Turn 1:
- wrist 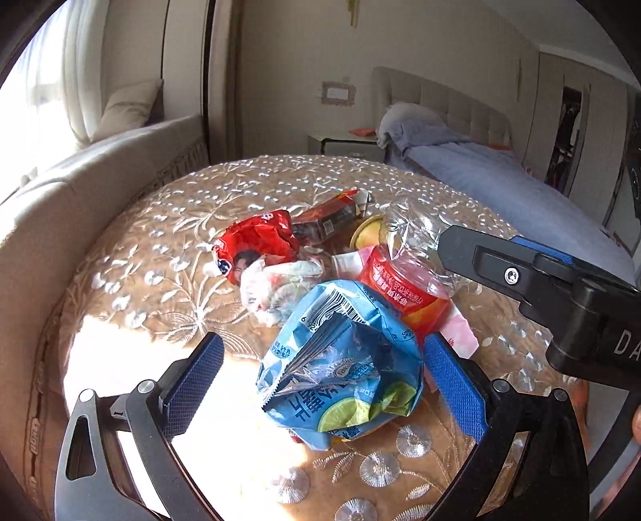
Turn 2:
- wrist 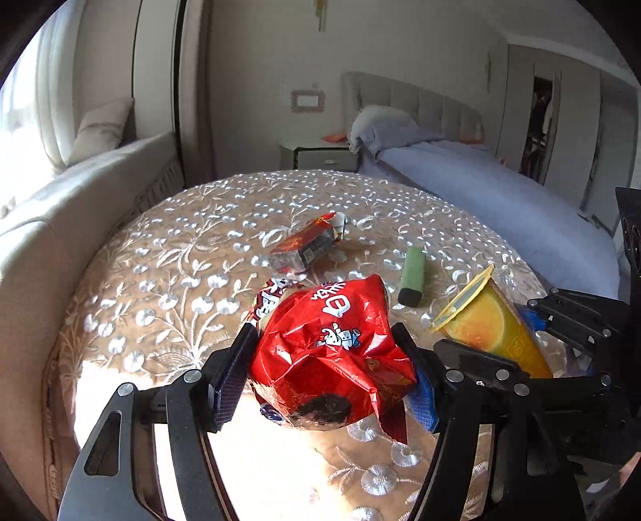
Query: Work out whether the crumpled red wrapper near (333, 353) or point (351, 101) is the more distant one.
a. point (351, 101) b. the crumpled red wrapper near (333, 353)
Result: a
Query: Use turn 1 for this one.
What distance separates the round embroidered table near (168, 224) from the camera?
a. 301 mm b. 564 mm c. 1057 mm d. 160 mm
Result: a
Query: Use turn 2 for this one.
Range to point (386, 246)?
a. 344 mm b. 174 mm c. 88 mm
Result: a
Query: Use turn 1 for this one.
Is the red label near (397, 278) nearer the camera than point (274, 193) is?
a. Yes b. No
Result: a
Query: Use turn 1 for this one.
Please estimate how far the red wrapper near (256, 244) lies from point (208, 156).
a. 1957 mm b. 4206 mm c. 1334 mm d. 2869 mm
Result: c
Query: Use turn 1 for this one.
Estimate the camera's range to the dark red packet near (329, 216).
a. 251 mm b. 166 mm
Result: a
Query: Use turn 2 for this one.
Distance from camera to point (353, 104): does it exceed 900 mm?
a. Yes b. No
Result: a
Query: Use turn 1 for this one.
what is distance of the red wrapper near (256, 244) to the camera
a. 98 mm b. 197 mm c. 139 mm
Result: b
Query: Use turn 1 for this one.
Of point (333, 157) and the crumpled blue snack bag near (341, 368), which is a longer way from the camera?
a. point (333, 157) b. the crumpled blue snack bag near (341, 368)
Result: a
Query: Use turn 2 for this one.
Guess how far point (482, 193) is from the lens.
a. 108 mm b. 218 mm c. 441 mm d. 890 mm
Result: d
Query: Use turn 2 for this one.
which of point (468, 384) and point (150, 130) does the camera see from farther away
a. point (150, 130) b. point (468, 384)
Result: a
